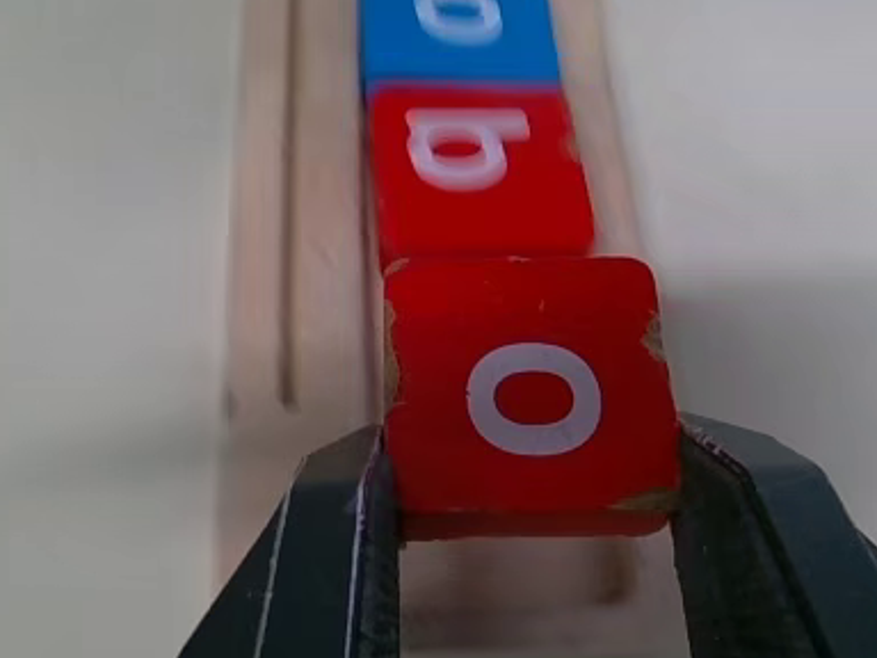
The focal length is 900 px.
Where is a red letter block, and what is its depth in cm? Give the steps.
Pixel: (530, 412)
Edge pixels: (386, 400), (669, 394)
Size in pixels = sqrt((669 - 386)^2 + (400 - 394)^2) = 283 px
Actual size ≈ 3.0 cm
Depth = focal length * actual size / size in pixels = 900 * 3.0 / 283 = 9.5 cm
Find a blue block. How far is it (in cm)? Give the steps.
Pixel: (451, 12)
Edge pixels: (362, 13), (549, 7)
Size in pixels = sqrt((549 - 362)^2 + (13 - 7)^2) = 187 px
Actual size ≈ 3.2 cm
Depth = focal length * actual size / size in pixels = 900 * 3.2 / 187 = 15.4 cm
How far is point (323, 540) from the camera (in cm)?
7.2
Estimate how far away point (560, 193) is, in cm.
12.7
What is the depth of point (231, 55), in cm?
14.4
